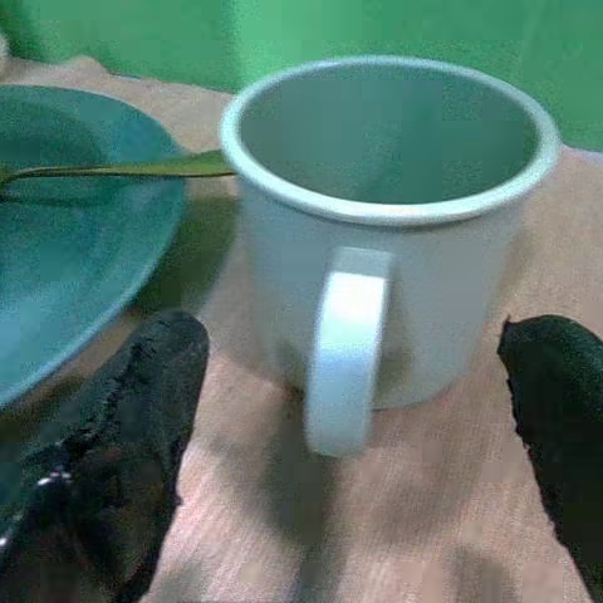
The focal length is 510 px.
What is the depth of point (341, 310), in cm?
9.8
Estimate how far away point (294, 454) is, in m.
0.140
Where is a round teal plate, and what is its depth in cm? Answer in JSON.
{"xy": [38, 270], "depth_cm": 19.1}
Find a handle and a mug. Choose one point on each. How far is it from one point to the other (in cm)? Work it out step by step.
Handle: at (351, 314), depth: about 9.7 cm
Mug: at (387, 170), depth: about 17.0 cm
Offset across the image: about 4.9 cm
Depth offset = 17.0 - 9.7 = 7.3 cm
Distance = sqrt(offset across the image^2 + depth offset^2) = sqrt(4.9^2 + 7.3^2) = 8.8 cm
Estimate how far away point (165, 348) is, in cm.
8.3
